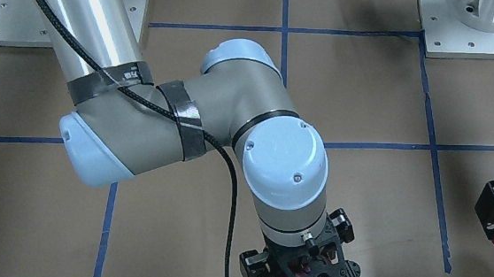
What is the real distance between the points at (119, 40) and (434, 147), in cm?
54.8
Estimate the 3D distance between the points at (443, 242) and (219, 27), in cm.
54.6
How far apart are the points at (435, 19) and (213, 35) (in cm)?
39.3
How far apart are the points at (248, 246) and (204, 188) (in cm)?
11.9
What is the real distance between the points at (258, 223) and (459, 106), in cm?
39.3
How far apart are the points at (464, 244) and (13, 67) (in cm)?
78.6
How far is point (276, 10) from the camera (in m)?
1.107
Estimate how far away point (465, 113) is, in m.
1.024
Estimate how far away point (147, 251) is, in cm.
87.0
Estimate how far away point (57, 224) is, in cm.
88.6
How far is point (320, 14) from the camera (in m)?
1.115
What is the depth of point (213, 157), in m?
0.949
